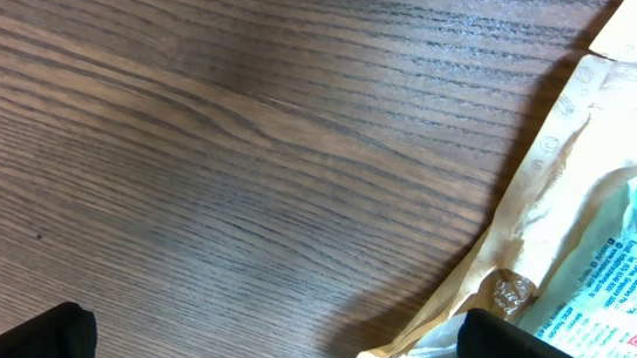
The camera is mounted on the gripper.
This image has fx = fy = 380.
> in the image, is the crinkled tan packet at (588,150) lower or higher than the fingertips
higher
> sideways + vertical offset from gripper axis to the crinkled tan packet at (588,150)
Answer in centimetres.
11.5 cm right and 2.5 cm up
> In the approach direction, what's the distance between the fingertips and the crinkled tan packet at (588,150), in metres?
0.059 m
